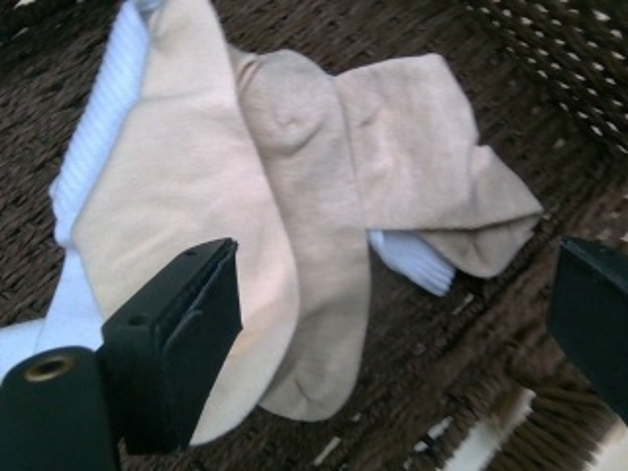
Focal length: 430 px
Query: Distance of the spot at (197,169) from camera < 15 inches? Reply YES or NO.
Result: YES
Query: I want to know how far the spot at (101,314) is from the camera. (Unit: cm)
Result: The distance between the lens and the spot at (101,314) is 18.2 centimeters.
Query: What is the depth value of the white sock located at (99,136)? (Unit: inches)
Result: Looking through the camera, the white sock located at (99,136) is about 7.1 inches away.
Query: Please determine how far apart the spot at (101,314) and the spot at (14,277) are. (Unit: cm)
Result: In the real scene, the spot at (101,314) and the spot at (14,277) are separated by 4.6 centimeters, point to point.
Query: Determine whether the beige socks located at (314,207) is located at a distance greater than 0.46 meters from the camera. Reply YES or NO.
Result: NO
